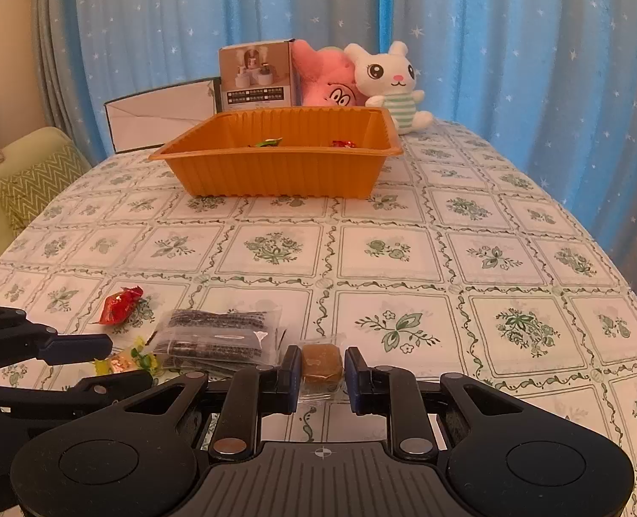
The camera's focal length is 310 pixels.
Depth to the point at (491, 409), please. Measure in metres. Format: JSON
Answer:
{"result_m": 0.067}
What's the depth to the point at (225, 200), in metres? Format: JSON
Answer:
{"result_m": 0.359}
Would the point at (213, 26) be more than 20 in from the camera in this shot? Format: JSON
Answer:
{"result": true}
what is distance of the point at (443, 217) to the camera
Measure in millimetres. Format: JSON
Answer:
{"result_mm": 317}
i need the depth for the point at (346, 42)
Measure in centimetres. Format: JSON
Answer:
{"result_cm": 62.5}
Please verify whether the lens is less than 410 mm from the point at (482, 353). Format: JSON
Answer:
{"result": true}
